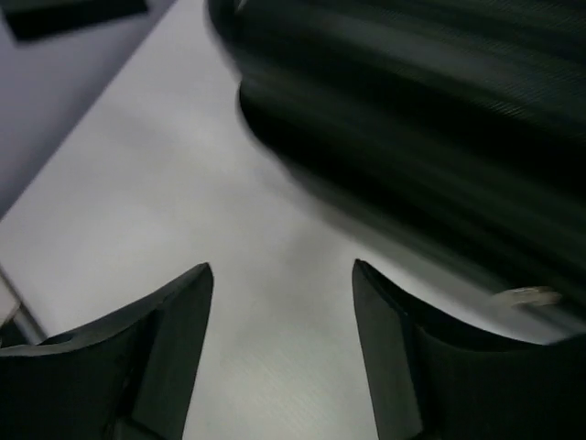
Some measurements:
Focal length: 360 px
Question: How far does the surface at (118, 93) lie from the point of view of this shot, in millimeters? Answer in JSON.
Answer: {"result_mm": 510}

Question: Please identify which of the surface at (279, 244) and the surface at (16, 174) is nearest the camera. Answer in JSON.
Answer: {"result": "surface at (279, 244)"}

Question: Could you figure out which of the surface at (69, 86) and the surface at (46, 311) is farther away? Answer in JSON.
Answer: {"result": "surface at (69, 86)"}

